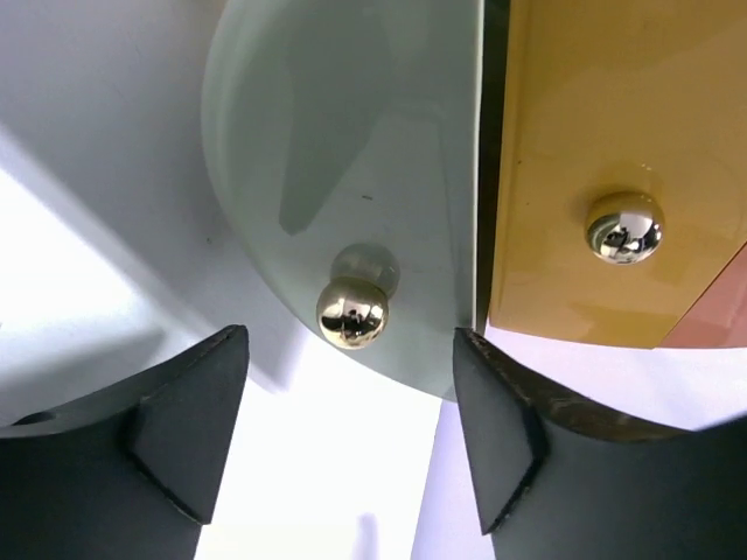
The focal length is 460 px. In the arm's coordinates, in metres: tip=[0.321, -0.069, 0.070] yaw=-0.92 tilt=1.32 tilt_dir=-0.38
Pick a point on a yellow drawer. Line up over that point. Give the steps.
Yellow drawer: pixel (585, 175)
Going straight down, the gripper lands at: (191, 312)
Offset right in the picture ≈ 0.030 m
Offset up in the picture ≈ 0.050 m
Picture right, in the arm's axes = (cos(yaw), sin(yaw)) = (cos(-0.92), sin(-0.92)) = (0.606, -0.796)
Picture up, in the arm's axes = (-sin(yaw), cos(yaw)) = (0.796, 0.606)
Move = offset right × picture right + offset up × picture up = 0.030 × (0.606, -0.796) + 0.050 × (0.796, 0.606) = (0.058, 0.006) m
Target = tip + move = (0.321, -0.069) + (0.058, 0.006) = (0.379, -0.063) m
Distance to move = √(0.058² + 0.006²) = 0.058 m
Lined up before the move (within 0.02 m)? 0.058 ≥ 0.02, so no
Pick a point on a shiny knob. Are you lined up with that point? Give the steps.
Shiny knob: pixel (353, 312)
Going straight down, the gripper lands at: (191, 312)
Offset right in the picture ≈ -0.008 m, ignoring height (the point only appears right of the landing spot because of the viewpoint)
Offset up in the picture ≈ 0.012 m
Picture right, in the arm's axes = (cos(yaw), sin(yaw)) = (cos(-0.92), sin(-0.92)) = (0.606, -0.796)
Picture up, in the arm's axes = (-sin(yaw), cos(yaw)) = (0.796, 0.606)
Move = offset right × picture right + offset up × picture up = -0.008 × (0.606, -0.796) + 0.012 × (0.796, 0.606) = (0.005, 0.014) m
Target = tip + move = (0.321, -0.069) + (0.005, 0.014) = (0.326, -0.055) m
Distance to move = √(0.005² + 0.014²) = 0.015 m
Lined up (within 0.02 m)? 0.015 < 0.02, so yes
